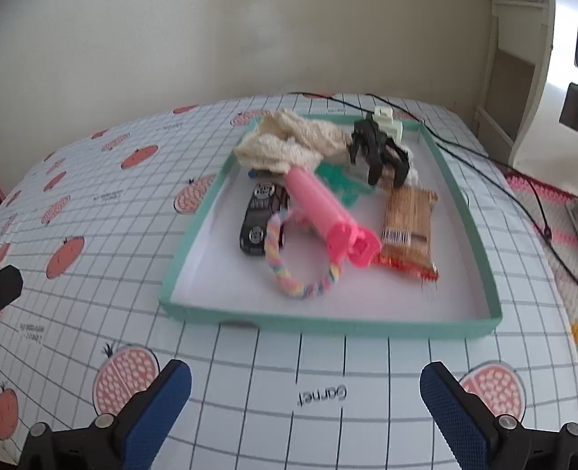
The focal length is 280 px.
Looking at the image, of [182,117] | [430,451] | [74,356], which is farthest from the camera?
[182,117]

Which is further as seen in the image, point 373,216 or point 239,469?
point 373,216

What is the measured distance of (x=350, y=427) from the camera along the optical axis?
5.12 inches

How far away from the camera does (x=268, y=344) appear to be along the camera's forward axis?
17.6 cm

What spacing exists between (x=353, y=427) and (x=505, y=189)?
1.085 feet

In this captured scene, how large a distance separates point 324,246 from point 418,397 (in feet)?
0.451

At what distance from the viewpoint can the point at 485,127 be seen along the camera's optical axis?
43.7cm

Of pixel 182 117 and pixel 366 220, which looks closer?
pixel 366 220

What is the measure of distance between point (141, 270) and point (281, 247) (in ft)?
0.457

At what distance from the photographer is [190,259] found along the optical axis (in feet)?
0.725

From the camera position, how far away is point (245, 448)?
12.7 centimetres

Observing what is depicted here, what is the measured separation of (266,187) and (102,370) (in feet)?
0.712

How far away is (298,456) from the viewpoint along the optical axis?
121 mm

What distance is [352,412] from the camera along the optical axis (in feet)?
0.449

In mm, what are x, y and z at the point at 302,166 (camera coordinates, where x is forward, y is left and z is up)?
(241, -11, 61)

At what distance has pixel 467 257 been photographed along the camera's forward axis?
0.640 ft

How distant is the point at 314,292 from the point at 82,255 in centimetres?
28.7

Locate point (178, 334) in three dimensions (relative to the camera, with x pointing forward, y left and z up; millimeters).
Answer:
(189, 86, -74)

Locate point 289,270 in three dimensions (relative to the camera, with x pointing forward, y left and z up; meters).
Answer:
(0.213, -0.001, -0.028)

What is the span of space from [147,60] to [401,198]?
69.9cm

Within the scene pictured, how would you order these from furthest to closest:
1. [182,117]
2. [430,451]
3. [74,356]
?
[182,117] → [74,356] → [430,451]

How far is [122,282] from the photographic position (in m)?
0.232

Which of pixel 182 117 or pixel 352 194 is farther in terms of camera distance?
pixel 182 117
